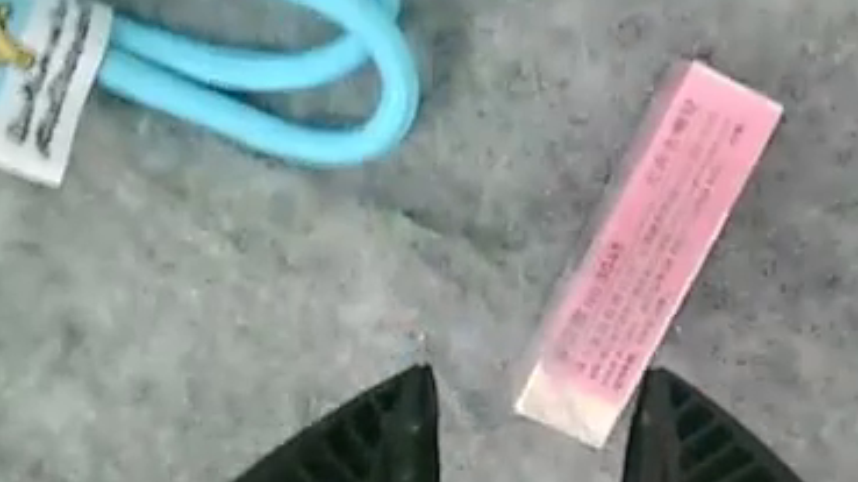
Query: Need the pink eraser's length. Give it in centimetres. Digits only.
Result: 5.9
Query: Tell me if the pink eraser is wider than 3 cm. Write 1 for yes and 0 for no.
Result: 0
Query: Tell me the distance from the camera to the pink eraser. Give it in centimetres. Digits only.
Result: 15.9
